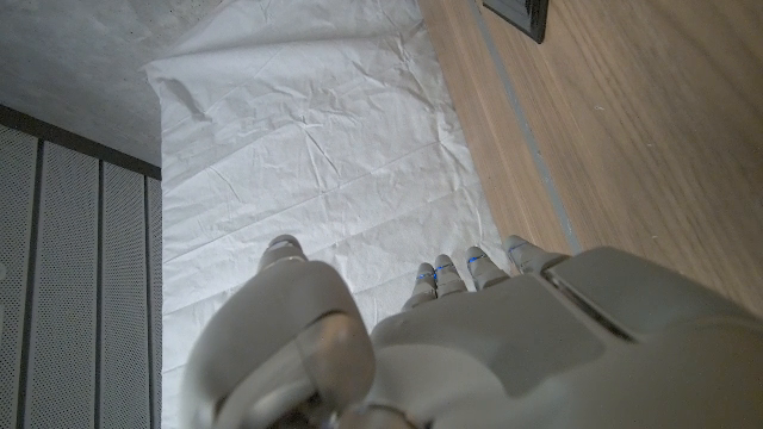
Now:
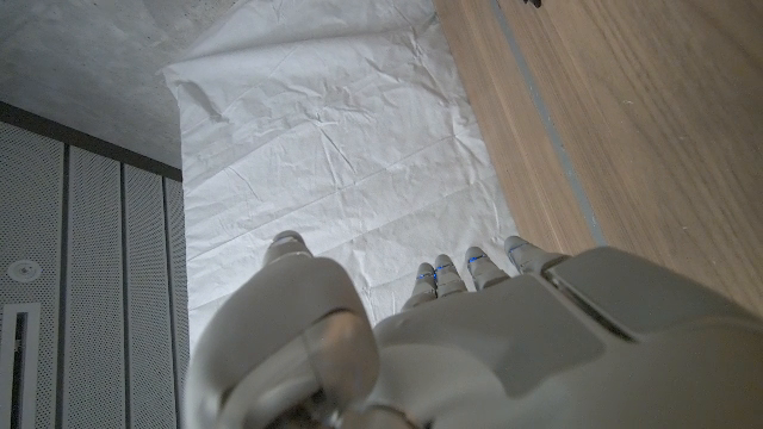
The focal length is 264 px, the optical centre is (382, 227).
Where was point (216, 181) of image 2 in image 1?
[196, 181]
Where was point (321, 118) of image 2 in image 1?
[306, 120]
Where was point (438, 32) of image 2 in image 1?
[425, 39]
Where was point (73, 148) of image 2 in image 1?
[48, 144]
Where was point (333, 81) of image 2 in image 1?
[319, 83]
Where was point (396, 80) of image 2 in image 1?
[382, 84]
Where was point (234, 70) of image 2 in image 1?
[219, 69]
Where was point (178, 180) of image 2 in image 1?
[158, 179]
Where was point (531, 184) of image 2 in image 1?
[511, 191]
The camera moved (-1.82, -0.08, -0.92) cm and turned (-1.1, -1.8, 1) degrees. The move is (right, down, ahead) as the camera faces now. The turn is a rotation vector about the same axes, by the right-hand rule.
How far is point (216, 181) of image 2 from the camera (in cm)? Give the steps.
In image 1: (196, 181)
Lens distortion: small
With the camera's turn undone = (196, 181) rotated by (1.1, 1.8, -1) degrees = (207, 180)
Disparity in x = 207 − 216 = -9 px, too small to triangulate
Depth ≈ 74.8 cm
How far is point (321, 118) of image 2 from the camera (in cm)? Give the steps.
In image 1: (306, 120)
Lens distortion: small, but non-square pixels can throw off triangulation
Depth ≈ 67.5 cm
